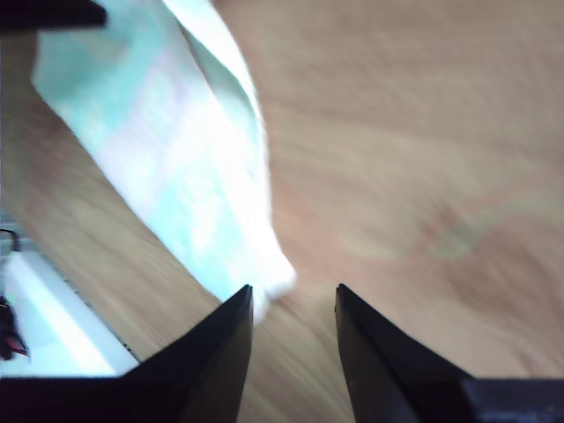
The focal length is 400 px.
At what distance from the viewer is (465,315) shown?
12.1cm

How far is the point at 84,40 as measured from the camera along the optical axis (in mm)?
251

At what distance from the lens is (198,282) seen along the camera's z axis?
8.55 inches

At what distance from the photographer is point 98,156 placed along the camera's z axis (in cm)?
27.0

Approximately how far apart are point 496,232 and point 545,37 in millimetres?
53

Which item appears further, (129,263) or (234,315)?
(129,263)

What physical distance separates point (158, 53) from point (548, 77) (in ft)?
0.614

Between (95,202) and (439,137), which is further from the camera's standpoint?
(95,202)

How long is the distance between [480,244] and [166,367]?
0.091 meters

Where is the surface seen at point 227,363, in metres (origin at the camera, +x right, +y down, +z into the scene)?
(-0.015, 0.036, 0.096)

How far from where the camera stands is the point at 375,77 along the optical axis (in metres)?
0.138

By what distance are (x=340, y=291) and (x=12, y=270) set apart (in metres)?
0.467

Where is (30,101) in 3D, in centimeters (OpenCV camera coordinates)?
(-25.3, -11.0, 39.3)

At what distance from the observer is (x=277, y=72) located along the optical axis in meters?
0.169

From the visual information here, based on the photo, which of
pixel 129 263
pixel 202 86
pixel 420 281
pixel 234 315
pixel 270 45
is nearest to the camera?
pixel 234 315

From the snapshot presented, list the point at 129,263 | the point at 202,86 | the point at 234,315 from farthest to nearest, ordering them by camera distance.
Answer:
the point at 129,263 > the point at 202,86 > the point at 234,315

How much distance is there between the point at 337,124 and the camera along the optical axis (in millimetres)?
150

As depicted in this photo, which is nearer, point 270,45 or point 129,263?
point 270,45

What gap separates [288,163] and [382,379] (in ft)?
0.332

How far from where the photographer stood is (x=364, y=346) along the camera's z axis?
0.317ft

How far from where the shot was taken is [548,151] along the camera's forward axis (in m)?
0.105

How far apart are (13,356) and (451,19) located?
1.729 feet

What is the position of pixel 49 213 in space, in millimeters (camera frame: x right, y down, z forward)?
(-222, 0, 374)
